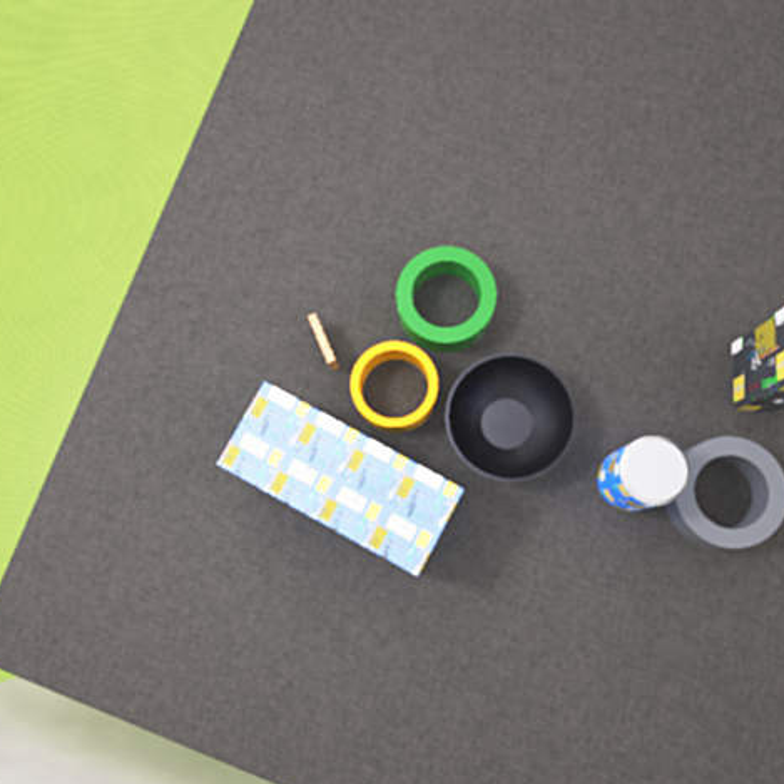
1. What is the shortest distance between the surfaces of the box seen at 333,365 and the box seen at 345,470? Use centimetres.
5.7
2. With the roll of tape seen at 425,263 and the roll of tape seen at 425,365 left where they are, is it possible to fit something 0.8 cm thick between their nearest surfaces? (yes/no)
Yes
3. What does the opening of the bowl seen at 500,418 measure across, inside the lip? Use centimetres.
13.1
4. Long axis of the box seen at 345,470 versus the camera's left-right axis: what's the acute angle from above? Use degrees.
29
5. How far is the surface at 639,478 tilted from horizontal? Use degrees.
1
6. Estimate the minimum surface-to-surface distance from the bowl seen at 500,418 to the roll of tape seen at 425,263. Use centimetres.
2.9
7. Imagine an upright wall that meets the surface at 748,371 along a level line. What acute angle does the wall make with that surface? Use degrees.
0
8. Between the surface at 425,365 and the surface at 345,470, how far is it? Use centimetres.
16.0
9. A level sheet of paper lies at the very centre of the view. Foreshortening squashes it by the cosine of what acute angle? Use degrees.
11
